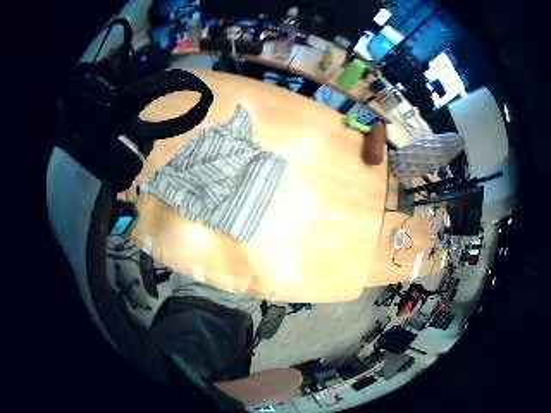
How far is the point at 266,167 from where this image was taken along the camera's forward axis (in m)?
0.358

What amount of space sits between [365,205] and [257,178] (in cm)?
40.7

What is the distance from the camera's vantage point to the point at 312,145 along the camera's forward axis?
0.444 metres

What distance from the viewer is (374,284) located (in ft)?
1.448

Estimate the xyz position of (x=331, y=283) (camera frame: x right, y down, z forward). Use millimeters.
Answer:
(182, 326, 374)

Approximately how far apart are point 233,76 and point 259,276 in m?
0.748

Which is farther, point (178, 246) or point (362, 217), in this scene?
point (362, 217)

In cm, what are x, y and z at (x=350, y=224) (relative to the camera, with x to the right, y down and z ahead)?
(24.8, 12.5, 41.4)

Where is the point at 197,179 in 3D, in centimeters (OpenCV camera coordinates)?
(-22.3, -2.3, 33.0)

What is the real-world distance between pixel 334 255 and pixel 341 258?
0.037m

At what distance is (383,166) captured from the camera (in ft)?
1.636

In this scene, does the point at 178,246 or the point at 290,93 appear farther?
the point at 290,93

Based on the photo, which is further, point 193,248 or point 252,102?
point 252,102

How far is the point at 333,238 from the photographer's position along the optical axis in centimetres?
39.0

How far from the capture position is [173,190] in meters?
0.307

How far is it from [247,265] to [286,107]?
548 mm

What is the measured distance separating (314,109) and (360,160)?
0.925 ft

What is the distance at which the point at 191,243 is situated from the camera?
310 millimetres

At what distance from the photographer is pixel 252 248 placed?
1.128 ft

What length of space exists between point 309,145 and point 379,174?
1.131 feet

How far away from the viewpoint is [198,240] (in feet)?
1.038
